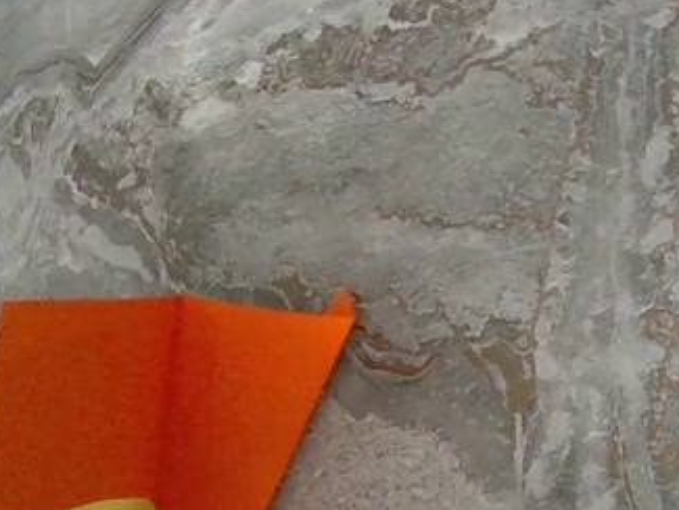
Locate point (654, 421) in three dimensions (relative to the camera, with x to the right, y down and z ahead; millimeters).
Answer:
(83, 44, 207)

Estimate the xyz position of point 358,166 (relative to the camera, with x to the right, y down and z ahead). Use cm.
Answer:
(0.8, -3.3, 30.1)

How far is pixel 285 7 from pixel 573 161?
0.537 ft

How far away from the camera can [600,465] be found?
21.6 centimetres

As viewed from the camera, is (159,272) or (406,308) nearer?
(406,308)

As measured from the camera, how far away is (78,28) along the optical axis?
18.79 inches

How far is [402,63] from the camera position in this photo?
294 mm

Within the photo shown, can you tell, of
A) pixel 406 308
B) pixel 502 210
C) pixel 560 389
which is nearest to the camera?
pixel 560 389

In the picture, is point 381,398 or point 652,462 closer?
point 652,462

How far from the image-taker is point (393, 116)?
0.293 m

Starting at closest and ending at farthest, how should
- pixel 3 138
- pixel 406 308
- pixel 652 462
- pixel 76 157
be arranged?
pixel 652 462
pixel 406 308
pixel 76 157
pixel 3 138

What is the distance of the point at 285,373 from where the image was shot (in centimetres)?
30.5

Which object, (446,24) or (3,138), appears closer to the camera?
(446,24)

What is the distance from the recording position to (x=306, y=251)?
1.028 feet

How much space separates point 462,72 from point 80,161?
0.248 meters

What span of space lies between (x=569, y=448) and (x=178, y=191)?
223 mm

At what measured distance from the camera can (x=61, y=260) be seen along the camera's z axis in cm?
44.4

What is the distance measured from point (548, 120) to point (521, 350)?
71mm

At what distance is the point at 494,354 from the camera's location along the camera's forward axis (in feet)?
0.809

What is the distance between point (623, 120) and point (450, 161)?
63 mm

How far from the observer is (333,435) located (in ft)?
0.946

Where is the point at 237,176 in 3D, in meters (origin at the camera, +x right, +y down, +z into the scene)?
(-0.042, -0.033, 0.352)

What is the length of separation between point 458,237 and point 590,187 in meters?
0.049
